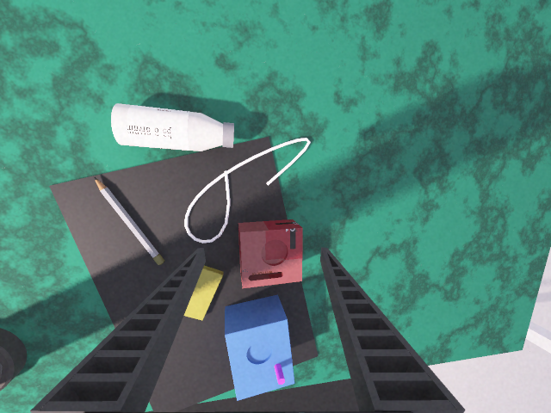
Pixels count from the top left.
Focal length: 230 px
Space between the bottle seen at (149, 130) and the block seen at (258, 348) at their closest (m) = 0.23
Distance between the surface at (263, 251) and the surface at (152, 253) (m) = 0.15
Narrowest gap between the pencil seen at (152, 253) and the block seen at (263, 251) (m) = 0.10
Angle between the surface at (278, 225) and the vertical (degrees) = 1
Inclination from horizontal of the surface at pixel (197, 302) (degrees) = 0
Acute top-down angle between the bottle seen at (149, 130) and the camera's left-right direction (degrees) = 4
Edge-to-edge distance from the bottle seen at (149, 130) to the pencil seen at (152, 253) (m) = 0.06
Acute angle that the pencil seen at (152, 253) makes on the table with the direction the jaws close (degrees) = 61
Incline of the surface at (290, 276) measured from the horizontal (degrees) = 0
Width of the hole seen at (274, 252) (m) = 0.04
